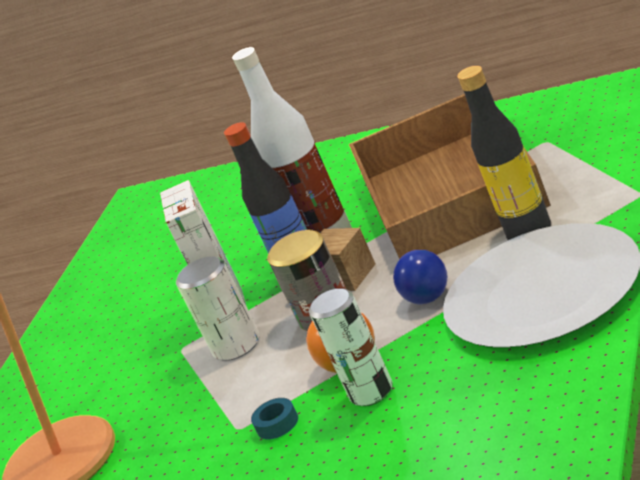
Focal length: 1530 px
- Depth to the bin, please.
- Close to 2.14m.
- Depth to the can at (x=218, y=308), please.
- Close to 1.89m.
- Depth to the plate, please.
- Close to 1.80m.
- Depth to the bottle at (x=290, y=149), please.
- Close to 1.99m.
- How much jaw opening does the can at (x=218, y=308) require?
- I'd put it at 0.06m.
- Figure out the length of the can at (x=218, y=308).
- Looks like 0.13m.
- Could you tell me how far apart the bin at (x=429, y=177) and the can at (x=218, y=308) really are?
- Just about 0.41m.
